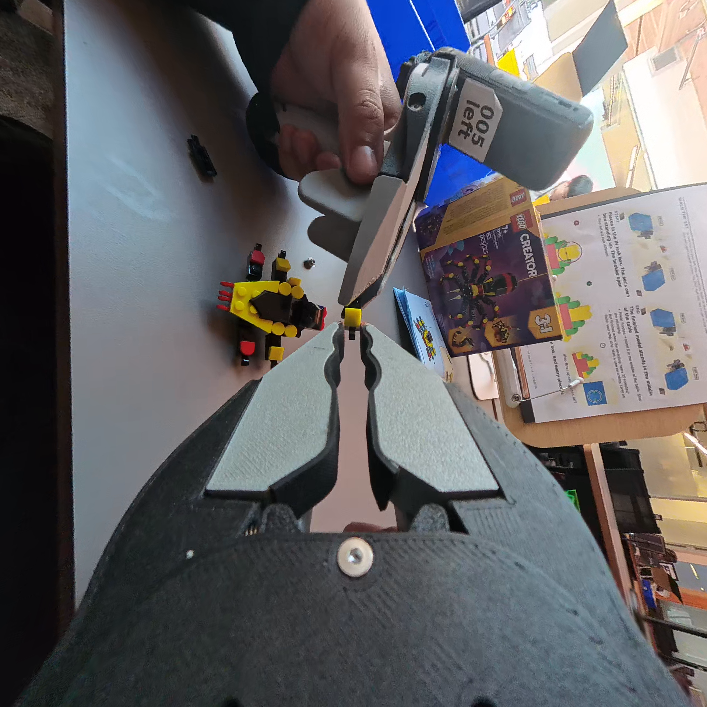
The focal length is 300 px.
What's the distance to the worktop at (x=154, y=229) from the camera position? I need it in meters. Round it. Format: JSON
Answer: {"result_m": 0.15}
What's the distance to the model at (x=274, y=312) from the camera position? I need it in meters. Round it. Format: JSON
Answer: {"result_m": 0.17}
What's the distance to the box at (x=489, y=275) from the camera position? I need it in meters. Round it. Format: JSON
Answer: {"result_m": 0.37}
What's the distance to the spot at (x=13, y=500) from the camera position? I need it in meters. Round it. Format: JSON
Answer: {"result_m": 0.11}
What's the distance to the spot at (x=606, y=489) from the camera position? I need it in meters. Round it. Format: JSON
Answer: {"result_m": 1.56}
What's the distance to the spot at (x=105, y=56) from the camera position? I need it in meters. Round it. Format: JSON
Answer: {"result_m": 0.15}
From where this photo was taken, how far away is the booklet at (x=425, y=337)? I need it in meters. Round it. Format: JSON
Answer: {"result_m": 0.34}
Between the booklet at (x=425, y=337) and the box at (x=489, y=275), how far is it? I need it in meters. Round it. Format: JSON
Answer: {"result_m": 0.12}
